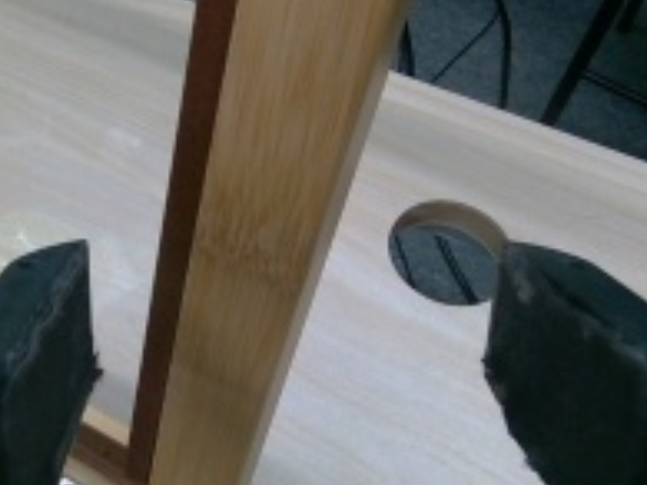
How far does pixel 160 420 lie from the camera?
0.13 m

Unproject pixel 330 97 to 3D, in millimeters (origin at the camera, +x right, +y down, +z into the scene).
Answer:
(1, -17, 88)

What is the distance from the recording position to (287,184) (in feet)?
0.32

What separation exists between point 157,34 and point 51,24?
0.05 m

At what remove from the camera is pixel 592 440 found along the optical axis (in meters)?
0.08

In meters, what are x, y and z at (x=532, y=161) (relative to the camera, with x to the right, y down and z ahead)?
(0.090, -0.036, 0.330)

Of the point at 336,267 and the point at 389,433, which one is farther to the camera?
the point at 336,267

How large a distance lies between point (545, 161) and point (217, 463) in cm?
24.3

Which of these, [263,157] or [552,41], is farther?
[552,41]

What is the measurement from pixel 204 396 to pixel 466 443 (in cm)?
15.4

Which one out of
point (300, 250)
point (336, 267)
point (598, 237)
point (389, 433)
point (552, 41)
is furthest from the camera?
point (552, 41)

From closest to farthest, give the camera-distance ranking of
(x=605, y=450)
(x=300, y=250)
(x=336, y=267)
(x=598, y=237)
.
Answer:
(x=605, y=450) < (x=300, y=250) < (x=336, y=267) < (x=598, y=237)

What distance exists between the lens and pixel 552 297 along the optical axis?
0.09 meters

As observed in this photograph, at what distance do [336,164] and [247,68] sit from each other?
0.054 feet

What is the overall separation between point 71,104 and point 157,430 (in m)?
0.23

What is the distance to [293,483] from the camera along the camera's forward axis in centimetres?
24.1

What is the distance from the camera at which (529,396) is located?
0.307ft

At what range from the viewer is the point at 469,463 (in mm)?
252

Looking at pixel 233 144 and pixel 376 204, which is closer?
pixel 233 144

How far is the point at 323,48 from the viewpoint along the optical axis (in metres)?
0.09

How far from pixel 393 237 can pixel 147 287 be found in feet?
0.33

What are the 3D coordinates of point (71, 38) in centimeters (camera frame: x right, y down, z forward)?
(-12.5, -10.1, 34.3)

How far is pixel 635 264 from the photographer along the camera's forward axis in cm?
30.5
